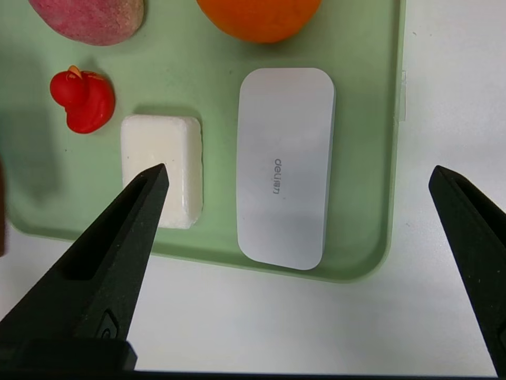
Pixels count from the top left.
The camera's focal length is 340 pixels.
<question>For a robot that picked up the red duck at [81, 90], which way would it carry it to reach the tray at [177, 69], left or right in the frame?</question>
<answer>right</answer>
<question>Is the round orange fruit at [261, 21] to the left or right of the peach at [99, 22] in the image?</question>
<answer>right</answer>
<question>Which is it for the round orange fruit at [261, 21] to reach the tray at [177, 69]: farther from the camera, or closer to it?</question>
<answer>farther</answer>
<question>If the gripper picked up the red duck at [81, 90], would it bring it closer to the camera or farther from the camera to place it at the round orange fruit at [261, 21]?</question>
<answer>closer</answer>
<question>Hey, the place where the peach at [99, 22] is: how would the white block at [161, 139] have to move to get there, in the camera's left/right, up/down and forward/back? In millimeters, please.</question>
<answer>left 32 mm, then up 72 mm, then back 26 mm</answer>
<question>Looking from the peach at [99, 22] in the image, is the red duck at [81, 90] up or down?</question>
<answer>down</answer>
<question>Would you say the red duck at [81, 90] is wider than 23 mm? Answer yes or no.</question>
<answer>yes</answer>
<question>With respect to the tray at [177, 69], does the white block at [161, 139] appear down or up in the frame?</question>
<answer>down</answer>
